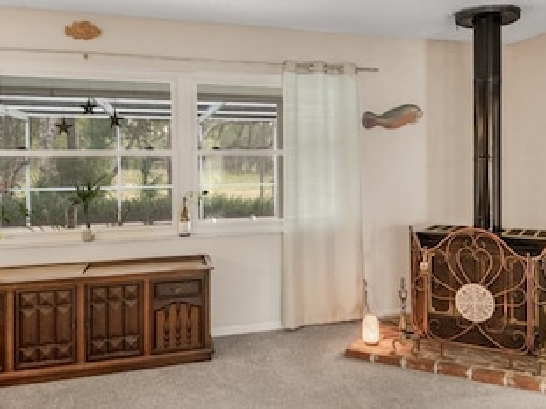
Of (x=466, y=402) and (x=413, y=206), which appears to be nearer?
(x=466, y=402)

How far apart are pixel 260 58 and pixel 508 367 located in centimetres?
287

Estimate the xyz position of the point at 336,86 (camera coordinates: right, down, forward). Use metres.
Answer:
(0.54, -0.98, 4.03)

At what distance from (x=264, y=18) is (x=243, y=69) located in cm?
46

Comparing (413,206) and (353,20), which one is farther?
(413,206)

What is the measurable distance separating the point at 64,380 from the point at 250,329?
4.42 ft

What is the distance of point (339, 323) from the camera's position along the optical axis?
4238 millimetres

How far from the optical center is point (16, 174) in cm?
390

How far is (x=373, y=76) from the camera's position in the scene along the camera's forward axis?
418 cm

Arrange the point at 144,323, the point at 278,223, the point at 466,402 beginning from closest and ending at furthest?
the point at 466,402, the point at 144,323, the point at 278,223

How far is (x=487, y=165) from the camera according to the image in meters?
3.36

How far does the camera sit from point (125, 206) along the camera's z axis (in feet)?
13.4

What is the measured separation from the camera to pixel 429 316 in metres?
3.46

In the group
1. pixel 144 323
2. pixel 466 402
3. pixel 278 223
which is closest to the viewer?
pixel 466 402

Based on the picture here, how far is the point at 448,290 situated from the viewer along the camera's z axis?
134 inches

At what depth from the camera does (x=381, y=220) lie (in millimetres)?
4328

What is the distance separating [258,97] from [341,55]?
2.58 feet

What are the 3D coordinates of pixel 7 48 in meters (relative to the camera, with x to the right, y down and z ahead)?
(-1.81, -1.10, 3.67)

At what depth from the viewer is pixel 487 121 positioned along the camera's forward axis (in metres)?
3.34

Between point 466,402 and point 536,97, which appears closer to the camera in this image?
point 466,402

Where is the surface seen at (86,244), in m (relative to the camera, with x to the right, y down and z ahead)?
(-1.32, 0.28, 3.91)

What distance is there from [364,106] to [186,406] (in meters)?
2.63

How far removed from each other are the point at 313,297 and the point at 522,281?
1684 mm
